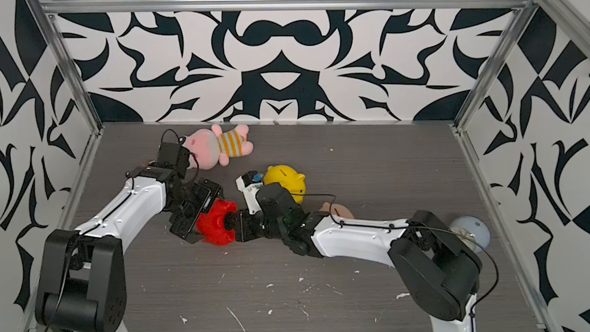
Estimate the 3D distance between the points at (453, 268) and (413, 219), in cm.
8.3
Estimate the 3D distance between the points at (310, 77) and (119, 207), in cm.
74.8
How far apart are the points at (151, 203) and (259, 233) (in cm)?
26.8
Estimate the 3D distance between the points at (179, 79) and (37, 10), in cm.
38.7
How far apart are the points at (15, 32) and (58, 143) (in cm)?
30.9
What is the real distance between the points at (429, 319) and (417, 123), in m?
0.82
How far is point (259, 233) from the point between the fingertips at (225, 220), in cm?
12.8
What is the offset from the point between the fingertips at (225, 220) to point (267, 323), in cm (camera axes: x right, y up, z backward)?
9.9, -21.7, 6.0
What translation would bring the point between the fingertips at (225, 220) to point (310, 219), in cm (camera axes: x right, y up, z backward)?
17.9, 3.1, 18.6
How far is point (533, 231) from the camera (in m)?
0.95
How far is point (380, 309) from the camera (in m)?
0.86
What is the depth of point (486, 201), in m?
1.09
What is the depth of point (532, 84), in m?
0.96
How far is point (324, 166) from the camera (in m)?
1.15
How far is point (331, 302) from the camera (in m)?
0.88
